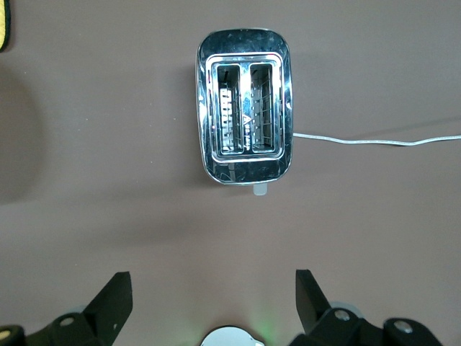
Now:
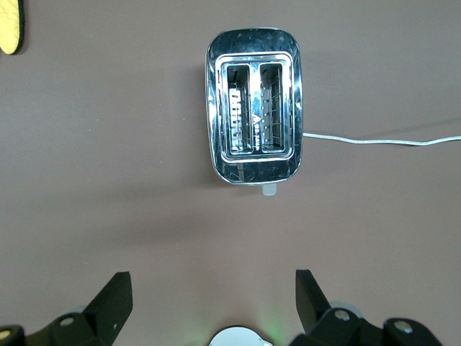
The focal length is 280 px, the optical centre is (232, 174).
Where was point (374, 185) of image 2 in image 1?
[363, 185]
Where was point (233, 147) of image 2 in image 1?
[224, 147]
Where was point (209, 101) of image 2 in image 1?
[200, 101]
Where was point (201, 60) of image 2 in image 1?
[191, 60]
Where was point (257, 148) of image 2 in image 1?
[248, 148]
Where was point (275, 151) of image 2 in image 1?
[265, 151]
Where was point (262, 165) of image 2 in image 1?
[253, 165]
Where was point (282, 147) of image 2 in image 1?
[272, 147]
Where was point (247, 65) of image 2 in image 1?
[237, 66]
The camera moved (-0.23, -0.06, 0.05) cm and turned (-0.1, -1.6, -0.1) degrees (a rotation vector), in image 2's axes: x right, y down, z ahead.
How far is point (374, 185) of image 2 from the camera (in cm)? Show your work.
Same point in image 1: (363, 185)
Lens distortion: small
Without the rotation = (363, 185) rotated by (0.1, 1.6, 0.1) degrees = (373, 185)
Shift in x = 373 − 374 = -1 px, too small to triangulate
Estimated depth ≈ 66.1 cm
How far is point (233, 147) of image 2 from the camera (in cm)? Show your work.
Same point in image 1: (224, 147)
Lens distortion: small
Without the rotation = (224, 147) rotated by (0.1, 1.6, 0.1) degrees = (232, 147)
Shift in x = 232 − 233 = -1 px, too small to triangulate
Estimated depth ≈ 47.7 cm
